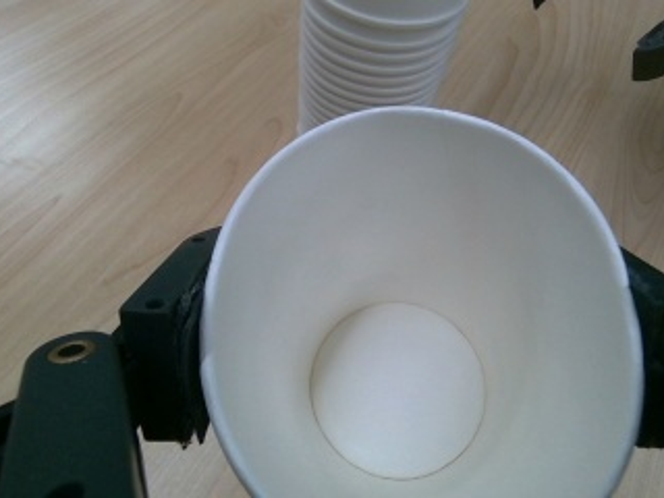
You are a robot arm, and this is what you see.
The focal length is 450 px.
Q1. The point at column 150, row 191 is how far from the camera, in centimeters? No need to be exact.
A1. It's roughly 25 cm from the lens.

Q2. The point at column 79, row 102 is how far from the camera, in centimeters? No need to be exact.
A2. It's roughly 28 cm from the lens.

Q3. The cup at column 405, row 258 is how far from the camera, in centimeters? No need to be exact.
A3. It's roughly 11 cm from the lens.

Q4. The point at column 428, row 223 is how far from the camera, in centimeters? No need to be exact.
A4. It's roughly 10 cm from the lens.

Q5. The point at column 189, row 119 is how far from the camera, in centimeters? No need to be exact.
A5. It's roughly 28 cm from the lens.

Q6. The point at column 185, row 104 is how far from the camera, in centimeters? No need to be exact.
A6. It's roughly 29 cm from the lens.

